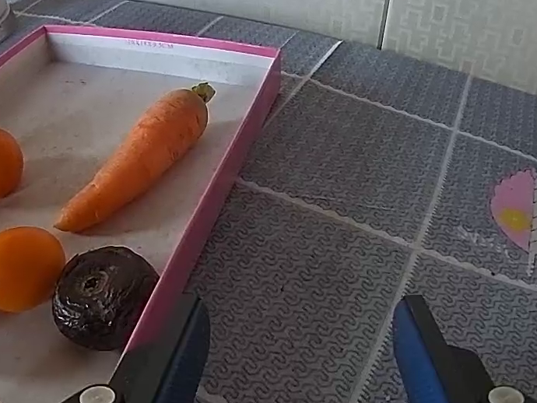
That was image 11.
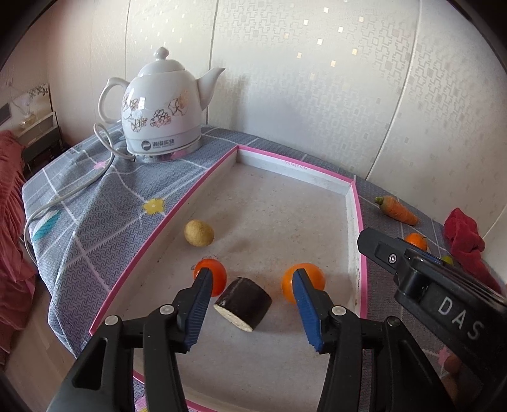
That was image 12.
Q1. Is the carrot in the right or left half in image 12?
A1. Right.

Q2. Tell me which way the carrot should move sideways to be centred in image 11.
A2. Right.

